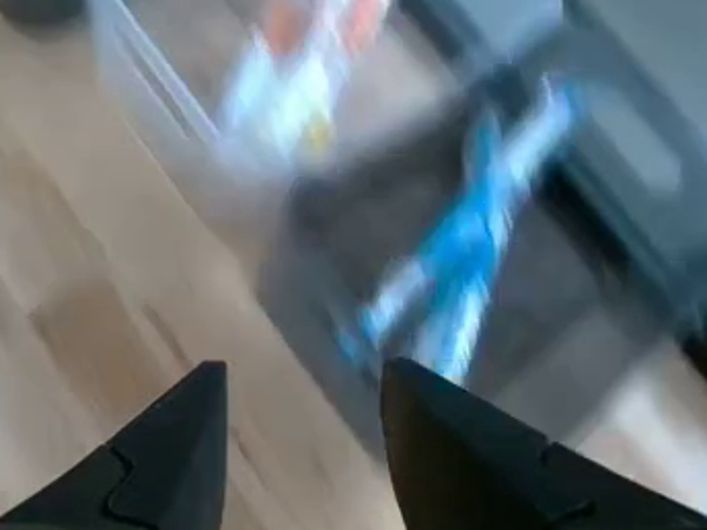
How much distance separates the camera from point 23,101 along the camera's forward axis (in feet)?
0.970

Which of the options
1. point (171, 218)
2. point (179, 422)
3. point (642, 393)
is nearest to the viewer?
point (179, 422)

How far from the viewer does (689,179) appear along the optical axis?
0.342 metres

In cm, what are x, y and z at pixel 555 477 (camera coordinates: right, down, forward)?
(2.0, 2.1, 7.0)

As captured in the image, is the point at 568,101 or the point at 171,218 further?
the point at 568,101

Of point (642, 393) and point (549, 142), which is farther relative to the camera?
point (642, 393)

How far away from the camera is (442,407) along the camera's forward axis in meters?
0.087

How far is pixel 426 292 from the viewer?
1.065ft

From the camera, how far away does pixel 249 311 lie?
0.305 meters

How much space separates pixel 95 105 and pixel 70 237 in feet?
0.230

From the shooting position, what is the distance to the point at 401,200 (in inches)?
14.00

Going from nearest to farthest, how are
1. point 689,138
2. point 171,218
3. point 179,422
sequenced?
point 179,422 < point 171,218 < point 689,138

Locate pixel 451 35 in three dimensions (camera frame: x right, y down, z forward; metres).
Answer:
(0.052, -0.127, 0.382)

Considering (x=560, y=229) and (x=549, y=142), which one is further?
(x=560, y=229)

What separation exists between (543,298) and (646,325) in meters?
0.062

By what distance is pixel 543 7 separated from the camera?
329 mm

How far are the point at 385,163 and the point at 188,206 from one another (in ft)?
0.358

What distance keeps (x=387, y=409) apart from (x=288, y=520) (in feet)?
0.659

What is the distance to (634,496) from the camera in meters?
0.067

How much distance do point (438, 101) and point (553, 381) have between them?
160 millimetres

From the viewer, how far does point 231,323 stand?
29.9cm

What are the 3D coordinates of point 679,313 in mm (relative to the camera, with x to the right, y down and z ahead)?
(170, 26, 381)

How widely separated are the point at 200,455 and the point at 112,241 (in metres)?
0.238
